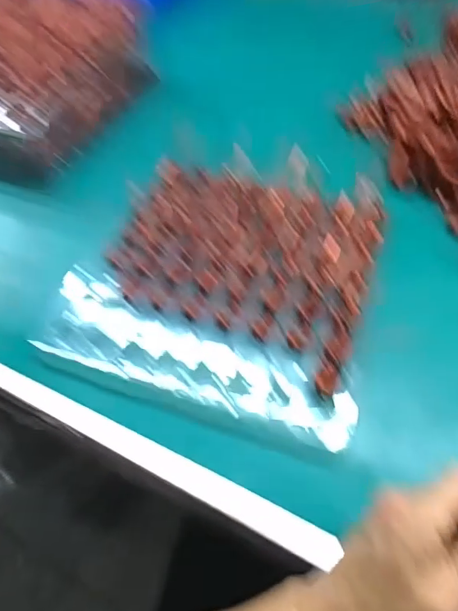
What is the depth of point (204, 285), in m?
0.426
